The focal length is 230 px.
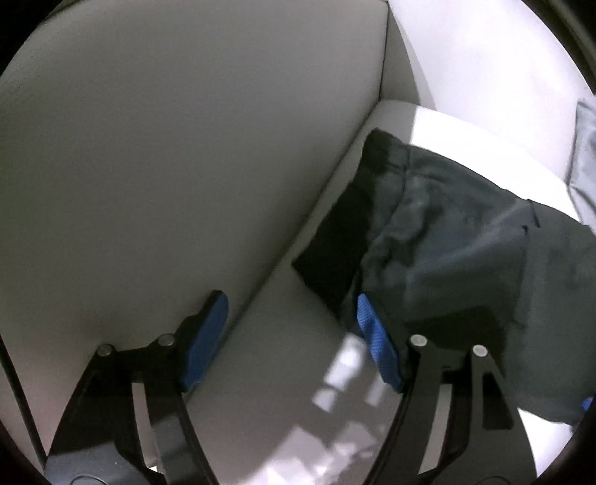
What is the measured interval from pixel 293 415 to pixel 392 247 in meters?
0.144

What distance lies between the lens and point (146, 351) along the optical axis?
6.6 centimetres

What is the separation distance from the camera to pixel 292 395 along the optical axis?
12.8 cm

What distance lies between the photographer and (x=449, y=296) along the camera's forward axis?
144 millimetres

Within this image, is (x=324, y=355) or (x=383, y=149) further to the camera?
(x=383, y=149)

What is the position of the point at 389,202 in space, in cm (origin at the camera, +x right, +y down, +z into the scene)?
(8.7, -3.4, 19.5)

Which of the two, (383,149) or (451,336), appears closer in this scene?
(451,336)

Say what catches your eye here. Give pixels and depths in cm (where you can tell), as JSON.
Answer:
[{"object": "pale upholstered side panel", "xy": [168, 168]}, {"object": "dark charcoal fabric pants", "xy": [447, 246], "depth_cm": 16.5}]

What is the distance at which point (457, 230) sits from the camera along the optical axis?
172 millimetres

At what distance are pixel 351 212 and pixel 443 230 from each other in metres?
0.087

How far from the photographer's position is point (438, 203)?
0.190 metres

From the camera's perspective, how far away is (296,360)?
0.469ft

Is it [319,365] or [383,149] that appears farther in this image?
[383,149]

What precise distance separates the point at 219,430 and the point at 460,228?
256 millimetres

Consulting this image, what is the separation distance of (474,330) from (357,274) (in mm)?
109

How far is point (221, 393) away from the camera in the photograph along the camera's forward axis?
0.424ft

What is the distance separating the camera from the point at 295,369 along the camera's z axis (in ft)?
0.457

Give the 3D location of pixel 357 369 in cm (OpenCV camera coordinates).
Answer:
(4.3, 8.8, 13.4)
